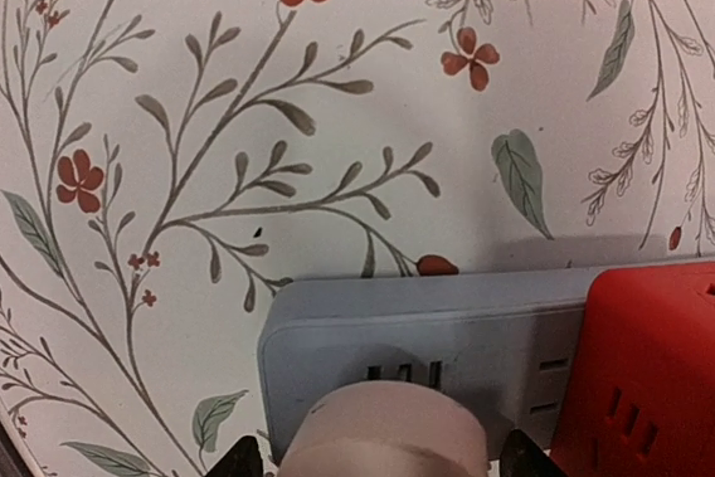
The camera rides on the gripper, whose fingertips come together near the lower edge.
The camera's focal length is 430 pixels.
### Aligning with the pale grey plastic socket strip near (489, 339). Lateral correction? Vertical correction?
right 23 mm, up 32 mm

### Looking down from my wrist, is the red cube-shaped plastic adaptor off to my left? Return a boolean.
false

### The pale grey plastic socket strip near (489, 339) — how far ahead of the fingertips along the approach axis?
6 mm

